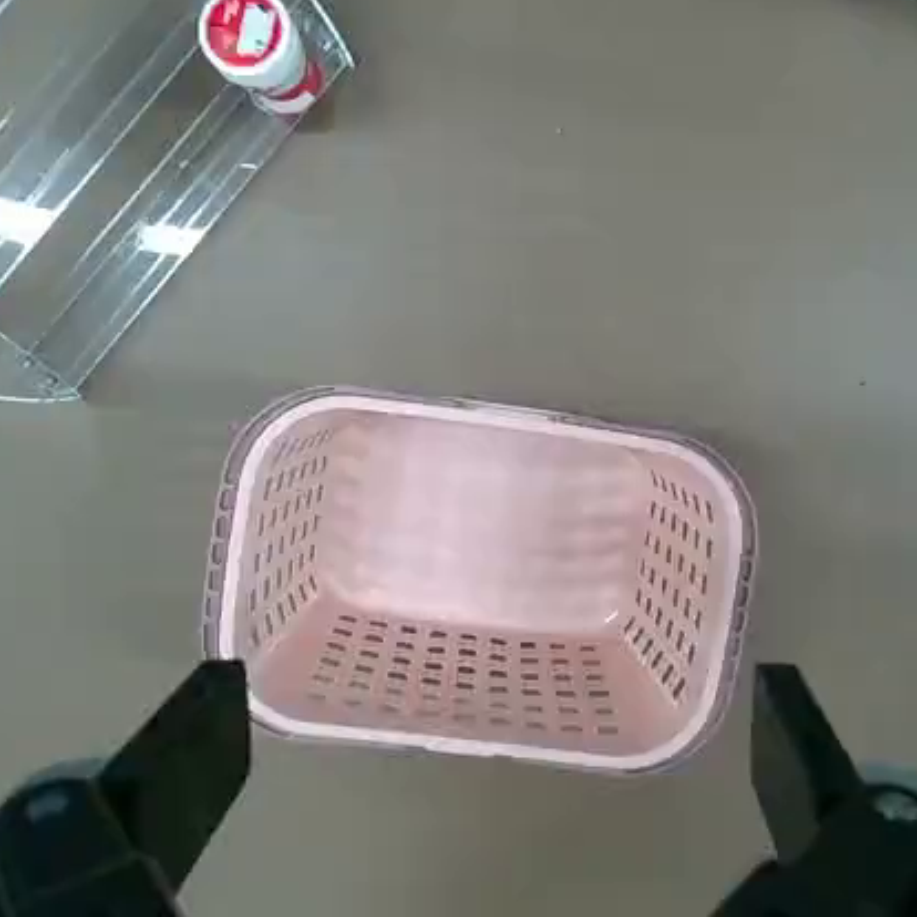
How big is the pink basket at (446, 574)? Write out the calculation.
Actual size ≈ 29.9 cm
Opposite edges: (210, 551), (746, 608)
Apparent size = √((746 − 210)² + (608 − 551)²) = 539 px
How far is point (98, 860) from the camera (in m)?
0.083
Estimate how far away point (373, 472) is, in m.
0.638
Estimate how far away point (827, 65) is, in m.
0.651
